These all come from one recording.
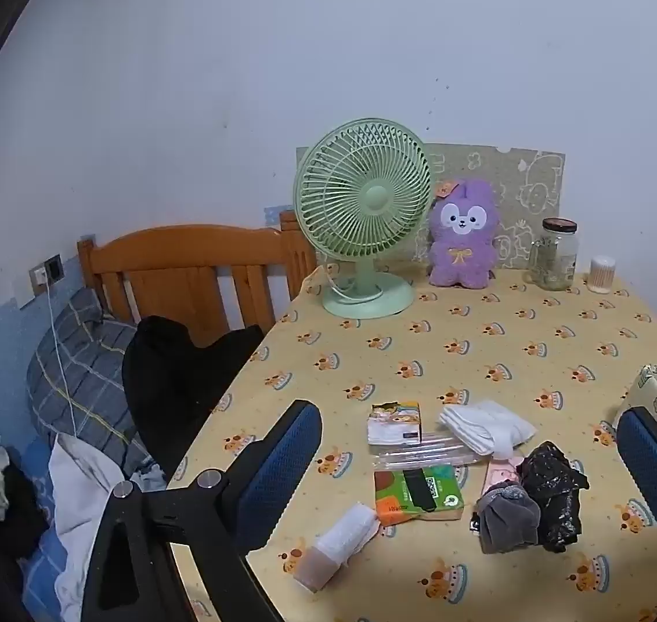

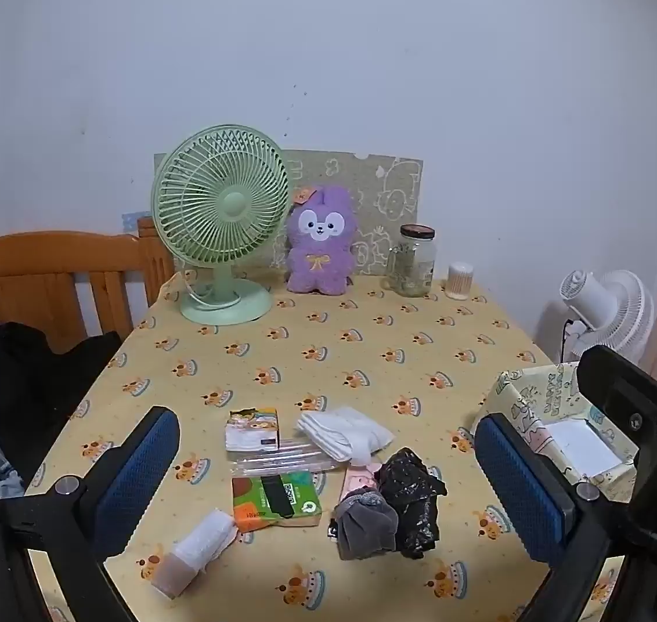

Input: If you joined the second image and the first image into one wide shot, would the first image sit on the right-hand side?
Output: no
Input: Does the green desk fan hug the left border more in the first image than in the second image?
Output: no
